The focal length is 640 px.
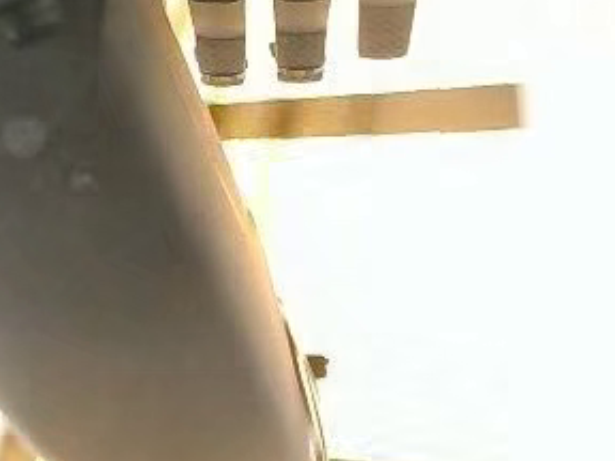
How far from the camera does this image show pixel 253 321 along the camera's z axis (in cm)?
6.7

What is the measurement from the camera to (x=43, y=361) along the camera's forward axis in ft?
0.195

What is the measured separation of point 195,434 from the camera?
0.072m

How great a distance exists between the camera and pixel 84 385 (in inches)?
2.46

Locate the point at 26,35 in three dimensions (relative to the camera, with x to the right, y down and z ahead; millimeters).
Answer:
(-20, -14, 44)

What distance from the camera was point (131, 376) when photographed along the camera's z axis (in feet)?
0.209

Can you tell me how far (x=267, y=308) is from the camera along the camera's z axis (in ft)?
0.230

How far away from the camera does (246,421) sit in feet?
0.241

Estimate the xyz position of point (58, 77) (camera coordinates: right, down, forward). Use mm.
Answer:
(-19, -12, 47)

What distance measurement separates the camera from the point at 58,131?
0.048 metres

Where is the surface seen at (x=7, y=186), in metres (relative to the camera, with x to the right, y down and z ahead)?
(-0.024, -0.003, 0.049)

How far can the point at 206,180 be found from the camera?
61mm
